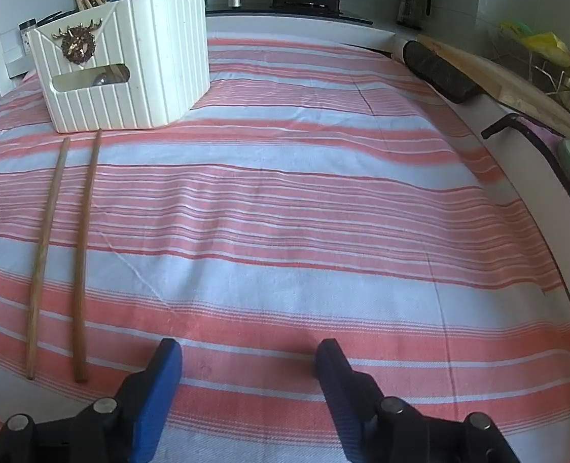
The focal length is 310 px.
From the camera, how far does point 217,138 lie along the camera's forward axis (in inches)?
9.40

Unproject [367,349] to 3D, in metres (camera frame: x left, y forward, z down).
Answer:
(-0.037, 0.124, 0.049)

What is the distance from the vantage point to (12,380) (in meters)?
0.090

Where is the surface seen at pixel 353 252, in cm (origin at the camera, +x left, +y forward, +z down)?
(-3.6, 16.2, 1.1)

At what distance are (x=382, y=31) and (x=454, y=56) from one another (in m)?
0.287

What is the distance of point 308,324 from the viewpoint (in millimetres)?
131

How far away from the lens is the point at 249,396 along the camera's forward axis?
0.106 meters

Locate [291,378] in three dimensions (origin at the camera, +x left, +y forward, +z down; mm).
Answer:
(-4, 113, 58)

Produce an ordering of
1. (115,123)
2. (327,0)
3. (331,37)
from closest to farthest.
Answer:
(115,123) → (331,37) → (327,0)

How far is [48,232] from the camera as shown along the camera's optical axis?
0.514ft

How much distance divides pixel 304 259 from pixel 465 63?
340mm

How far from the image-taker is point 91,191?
0.185 m

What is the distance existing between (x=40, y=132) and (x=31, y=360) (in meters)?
0.291

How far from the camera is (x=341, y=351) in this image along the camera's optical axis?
0.106 m

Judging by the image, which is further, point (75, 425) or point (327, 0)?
point (327, 0)

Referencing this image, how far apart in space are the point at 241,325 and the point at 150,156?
6.22 inches

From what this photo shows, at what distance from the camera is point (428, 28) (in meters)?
0.793

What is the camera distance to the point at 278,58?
0.437 metres

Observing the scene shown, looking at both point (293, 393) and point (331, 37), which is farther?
point (331, 37)

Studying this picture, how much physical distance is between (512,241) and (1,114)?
68.8 centimetres

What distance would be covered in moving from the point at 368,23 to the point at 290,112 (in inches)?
21.51

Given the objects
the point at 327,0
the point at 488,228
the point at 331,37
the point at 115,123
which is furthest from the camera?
the point at 327,0

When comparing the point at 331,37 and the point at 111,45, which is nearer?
the point at 111,45
